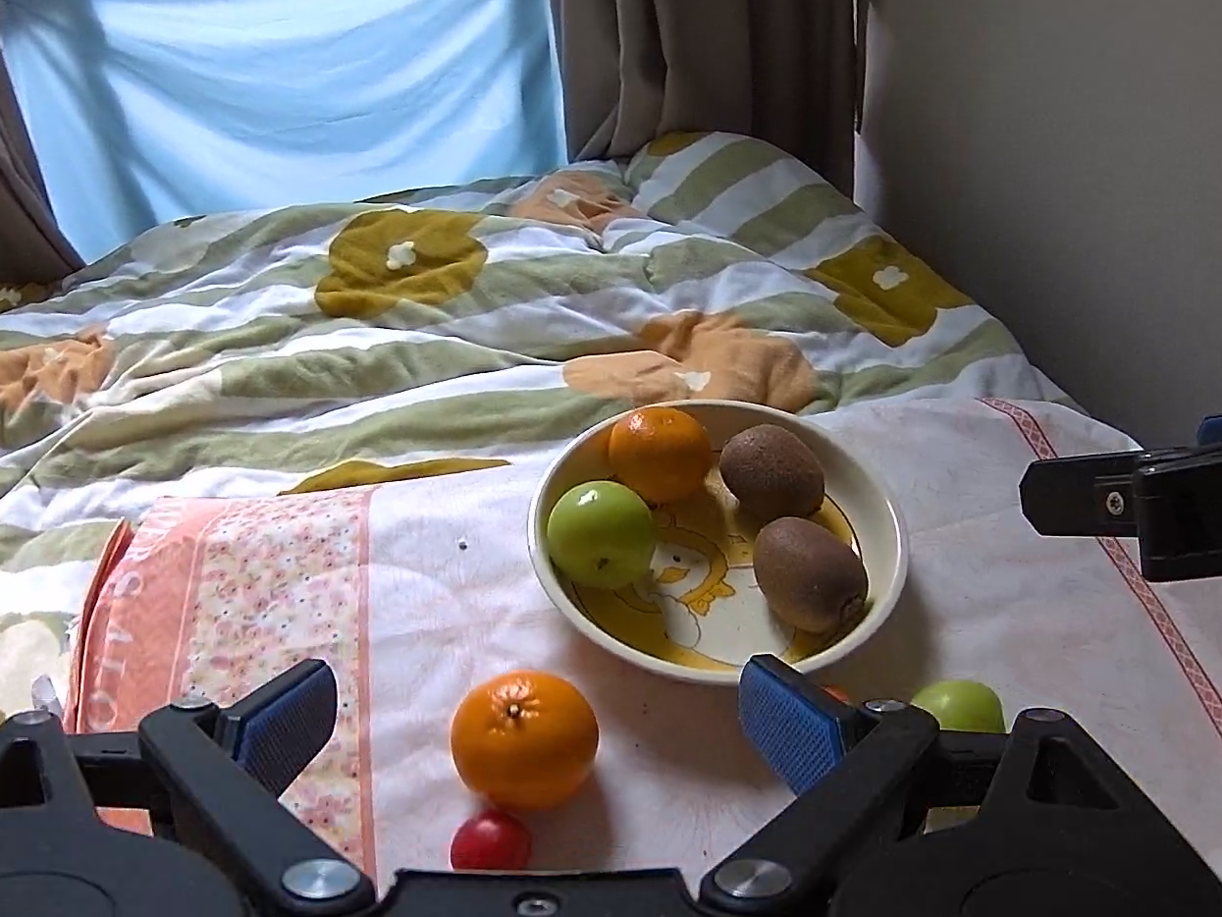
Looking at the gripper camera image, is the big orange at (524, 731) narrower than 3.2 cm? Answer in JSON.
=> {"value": false}
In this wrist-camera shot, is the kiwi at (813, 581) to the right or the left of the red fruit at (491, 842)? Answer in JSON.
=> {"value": "right"}
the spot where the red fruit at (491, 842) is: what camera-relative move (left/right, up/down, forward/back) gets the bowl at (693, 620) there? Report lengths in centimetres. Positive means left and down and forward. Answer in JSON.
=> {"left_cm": 9.7, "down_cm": 7.6, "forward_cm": -9.3}
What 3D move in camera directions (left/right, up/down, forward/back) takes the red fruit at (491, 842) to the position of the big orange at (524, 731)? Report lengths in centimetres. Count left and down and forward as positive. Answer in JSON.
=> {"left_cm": -1.3, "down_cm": -4.5, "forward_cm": 1.1}
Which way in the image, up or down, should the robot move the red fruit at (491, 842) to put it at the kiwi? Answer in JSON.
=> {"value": "up"}
